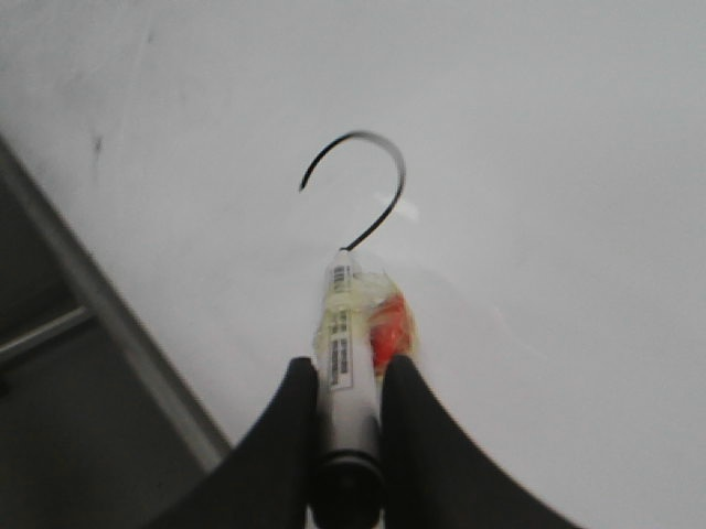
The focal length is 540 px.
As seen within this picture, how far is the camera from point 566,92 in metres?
0.189

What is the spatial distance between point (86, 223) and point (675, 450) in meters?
0.314

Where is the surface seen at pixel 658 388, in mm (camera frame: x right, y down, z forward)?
(91, 41, 164)

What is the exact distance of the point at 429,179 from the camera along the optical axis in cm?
21.2

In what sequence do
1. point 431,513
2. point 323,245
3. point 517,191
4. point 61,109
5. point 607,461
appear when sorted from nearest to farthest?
point 431,513, point 607,461, point 517,191, point 323,245, point 61,109

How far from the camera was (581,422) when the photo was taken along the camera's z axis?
6.86 inches

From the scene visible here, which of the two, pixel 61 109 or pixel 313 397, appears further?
pixel 61 109

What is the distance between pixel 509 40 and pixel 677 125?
0.067 metres

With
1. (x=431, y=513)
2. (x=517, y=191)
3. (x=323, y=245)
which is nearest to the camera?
(x=431, y=513)

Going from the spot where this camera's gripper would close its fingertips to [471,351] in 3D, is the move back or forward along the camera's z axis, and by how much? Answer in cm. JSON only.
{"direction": "forward", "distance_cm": 7.8}

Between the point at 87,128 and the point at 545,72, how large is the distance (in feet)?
0.894

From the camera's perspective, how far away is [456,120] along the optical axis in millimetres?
210

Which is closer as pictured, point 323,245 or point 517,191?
point 517,191

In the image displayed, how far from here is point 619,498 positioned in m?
0.166

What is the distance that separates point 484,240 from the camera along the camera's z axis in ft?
0.649

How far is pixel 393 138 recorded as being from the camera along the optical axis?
0.223m

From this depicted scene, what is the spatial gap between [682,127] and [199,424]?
232 mm

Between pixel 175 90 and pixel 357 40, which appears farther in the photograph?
pixel 175 90

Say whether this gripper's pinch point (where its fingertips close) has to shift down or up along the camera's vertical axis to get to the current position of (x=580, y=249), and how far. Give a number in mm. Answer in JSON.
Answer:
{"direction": "up", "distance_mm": 33}

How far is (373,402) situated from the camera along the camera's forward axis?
0.106 m

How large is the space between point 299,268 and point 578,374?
121 mm

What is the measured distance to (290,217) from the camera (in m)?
0.246

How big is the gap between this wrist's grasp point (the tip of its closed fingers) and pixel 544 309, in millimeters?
92

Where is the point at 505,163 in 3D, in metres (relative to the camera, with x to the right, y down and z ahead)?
(0.054, -0.033, 0.197)

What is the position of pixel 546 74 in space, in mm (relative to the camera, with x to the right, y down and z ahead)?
(67, -64, 194)

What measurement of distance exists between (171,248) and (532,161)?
187mm

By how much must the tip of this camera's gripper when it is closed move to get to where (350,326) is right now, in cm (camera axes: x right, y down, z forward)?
(-0.2, -1.4, 1.3)
